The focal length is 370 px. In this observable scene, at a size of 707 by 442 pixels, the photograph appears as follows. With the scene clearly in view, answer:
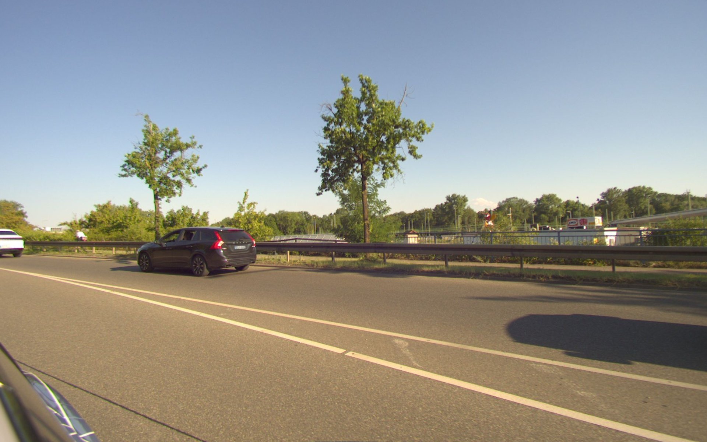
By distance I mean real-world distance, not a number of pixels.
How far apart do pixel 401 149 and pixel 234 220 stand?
1233 centimetres

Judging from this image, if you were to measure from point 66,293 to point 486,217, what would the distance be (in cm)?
3423

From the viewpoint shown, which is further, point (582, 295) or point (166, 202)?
point (166, 202)

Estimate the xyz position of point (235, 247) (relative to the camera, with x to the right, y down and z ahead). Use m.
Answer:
(-3.05, 0.74, 9.91)

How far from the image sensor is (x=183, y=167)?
1914cm

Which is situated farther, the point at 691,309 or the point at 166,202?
the point at 166,202

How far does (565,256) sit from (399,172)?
705 cm

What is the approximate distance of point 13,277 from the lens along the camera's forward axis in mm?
11565

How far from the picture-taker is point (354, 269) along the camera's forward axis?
11.4m

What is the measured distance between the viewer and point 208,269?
10.6m

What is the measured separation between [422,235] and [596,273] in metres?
6.52

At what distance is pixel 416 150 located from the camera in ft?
46.1

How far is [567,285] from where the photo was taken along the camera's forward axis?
8.34 meters

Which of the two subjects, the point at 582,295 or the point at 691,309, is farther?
the point at 582,295

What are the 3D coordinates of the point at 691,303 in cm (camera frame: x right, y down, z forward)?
(588, 139, 629)

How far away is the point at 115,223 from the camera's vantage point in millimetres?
30633

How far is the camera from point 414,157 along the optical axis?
14.1m

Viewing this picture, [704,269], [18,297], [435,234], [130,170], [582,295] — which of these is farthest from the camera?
[130,170]

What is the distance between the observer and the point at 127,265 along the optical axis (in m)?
15.8

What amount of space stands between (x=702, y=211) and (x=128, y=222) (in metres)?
44.5

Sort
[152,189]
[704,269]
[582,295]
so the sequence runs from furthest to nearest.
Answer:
1. [152,189]
2. [704,269]
3. [582,295]

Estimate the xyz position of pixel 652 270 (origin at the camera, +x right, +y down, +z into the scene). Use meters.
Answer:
(8.71, 1.40, 10.51)

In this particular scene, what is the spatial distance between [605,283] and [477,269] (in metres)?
3.51
